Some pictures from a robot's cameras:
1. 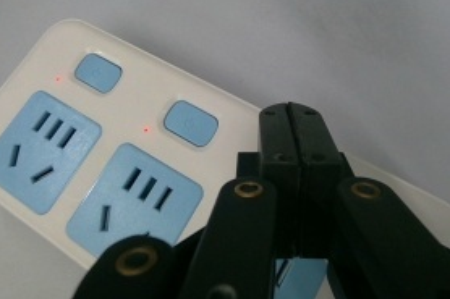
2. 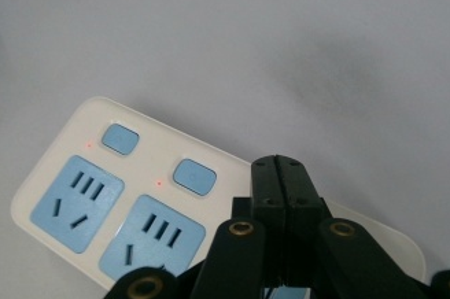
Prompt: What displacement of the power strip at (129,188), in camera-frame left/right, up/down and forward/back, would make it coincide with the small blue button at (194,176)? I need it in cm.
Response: right by 2.8 / up by 0.5 / back by 0.4

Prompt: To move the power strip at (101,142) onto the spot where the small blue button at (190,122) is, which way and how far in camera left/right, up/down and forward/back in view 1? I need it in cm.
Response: right by 3.0 / up by 0.7 / back by 0.2

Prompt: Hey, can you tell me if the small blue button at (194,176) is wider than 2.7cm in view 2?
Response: No

